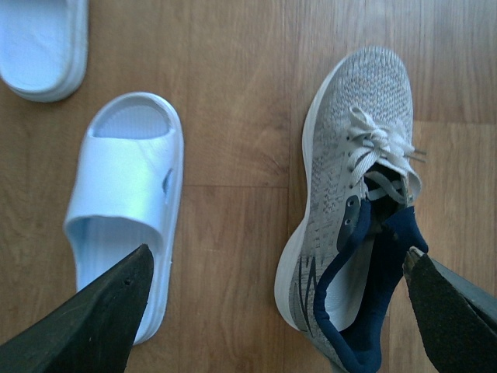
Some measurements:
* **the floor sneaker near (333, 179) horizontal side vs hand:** right
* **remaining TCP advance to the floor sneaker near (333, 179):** 13.6 centimetres
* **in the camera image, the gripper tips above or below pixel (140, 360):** above
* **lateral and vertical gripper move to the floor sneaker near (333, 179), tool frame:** right: 5.8 centimetres, down: 4.3 centimetres
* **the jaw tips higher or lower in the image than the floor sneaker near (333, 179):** lower
